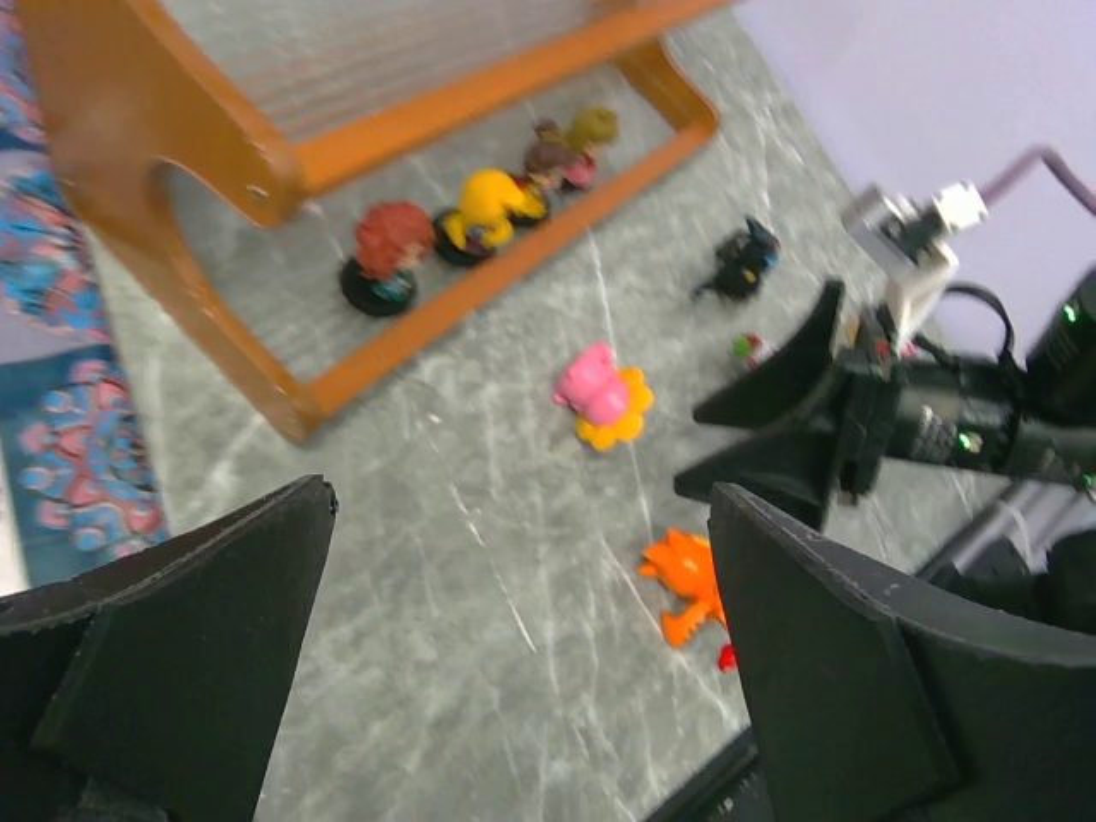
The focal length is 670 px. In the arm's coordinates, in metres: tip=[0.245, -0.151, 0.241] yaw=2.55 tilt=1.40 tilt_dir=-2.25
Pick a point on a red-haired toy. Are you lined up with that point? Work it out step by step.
Red-haired toy: at (394, 235)
Where the gripper would land if it went straight down: (334, 647)
Offset right in the picture ≈ -0.014 m, after correcting for the viewing angle (in raw pixels, the point is right of the landing spot)
Offset up in the picture ≈ 0.195 m
Picture right, in the arm's axes = (cos(yaw), sin(yaw)) = (cos(2.55), sin(2.55)) = (-0.830, 0.558)
Picture up, in the arm's axes = (-sin(yaw), cos(yaw)) = (-0.558, -0.830)
Move = offset right × picture right + offset up × picture up = -0.014 × (-0.830, 0.558) + 0.195 × (-0.558, -0.830) = (-0.097, -0.170) m
Target = tip + move = (0.245, -0.151) + (-0.097, -0.170) = (0.148, -0.321) m
Length of the move = √((-0.097)² + (-0.170)²) = 0.196 m
Lined up (within 0.02 m)? 0.196 ≥ 0.02, so no
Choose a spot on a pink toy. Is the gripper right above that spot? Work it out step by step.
Pink toy: at (591, 386)
Where the gripper would land if it went straight down: (334, 647)
Offset right in the picture ≈ 0.127 m
Offset up in the picture ≈ 0.164 m
Picture right, in the arm's axes = (cos(yaw), sin(yaw)) = (cos(2.55), sin(2.55)) = (-0.830, 0.558)
Picture up, in the arm's axes = (-sin(yaw), cos(yaw)) = (-0.558, -0.830)
Move = offset right × picture right + offset up × picture up = 0.127 × (-0.830, 0.558) + 0.164 × (-0.558, -0.830) = (-0.197, -0.065) m
Target = tip + move = (0.245, -0.151) + (-0.197, -0.065) = (0.048, -0.216) m
Length of the move = √((-0.197)² + (-0.065)²) = 0.207 m
Lined up (within 0.02 m)? 0.207 ≥ 0.02, so no
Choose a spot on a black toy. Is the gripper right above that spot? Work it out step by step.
Black toy: at (747, 256)
Where the gripper would land if it went straight down: (334, 647)
Offset right in the picture ≈ 0.266 m
Offset up in the picture ≈ 0.315 m
Picture right, in the arm's axes = (cos(yaw), sin(yaw)) = (cos(2.55), sin(2.55)) = (-0.830, 0.558)
Picture up, in the arm's axes = (-sin(yaw), cos(yaw)) = (-0.558, -0.830)
Move = offset right × picture right + offset up × picture up = 0.266 × (-0.830, 0.558) + 0.315 × (-0.558, -0.830) = (-0.397, -0.113) m
Target = tip + move = (0.245, -0.151) + (-0.397, -0.113) = (-0.152, -0.264) m
Length of the move = √((-0.397)² + (-0.113)²) = 0.413 m
Lined up (within 0.02 m)? 0.413 ≥ 0.02, so no
